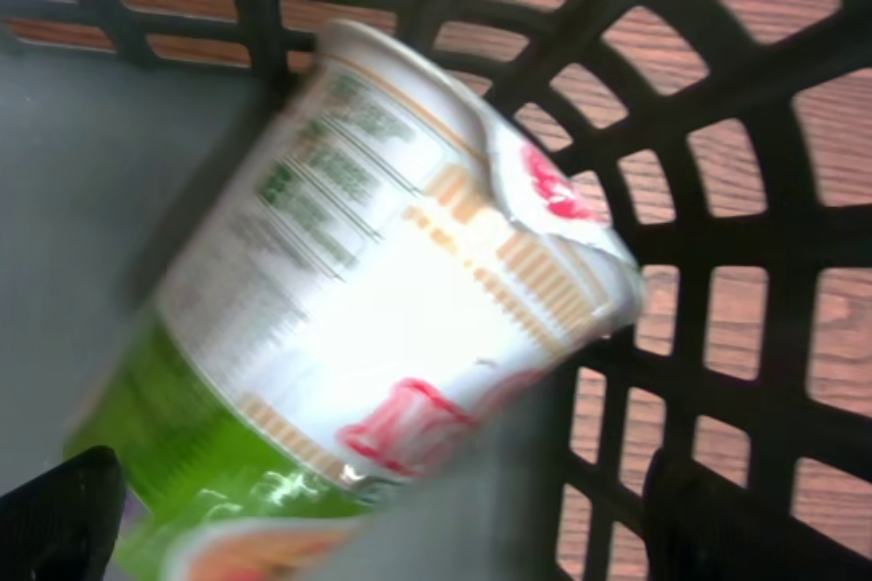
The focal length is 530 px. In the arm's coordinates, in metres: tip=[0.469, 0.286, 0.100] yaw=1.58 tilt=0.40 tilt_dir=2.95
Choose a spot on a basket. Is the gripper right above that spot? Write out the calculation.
Basket: pixel (719, 146)
Spot straight below the gripper: (351, 371)
Gap right in the picture ≈ 0.144 m
Gap up in the picture ≈ 0.085 m
Picture right, in the arm's axes = (cos(yaw), sin(yaw)) = (cos(1.58), sin(1.58)) = (-0.009, 1.000)
Picture up, in the arm's axes = (-sin(yaw), cos(yaw)) = (-1.000, -0.009)
Move = gap right × picture right + gap up × picture up = 0.144 × (-0.009, 1.000) + 0.085 × (-1.000, -0.009) = (-0.086, 0.143) m
Target = tip + move = (0.469, 0.286) + (-0.086, 0.143) = (0.383, 0.429) m
Distance to move = √((-0.086)² + 0.143²) = 0.167 m
Lined up (within 0.02 m)? 0.167 ≥ 0.02, so no
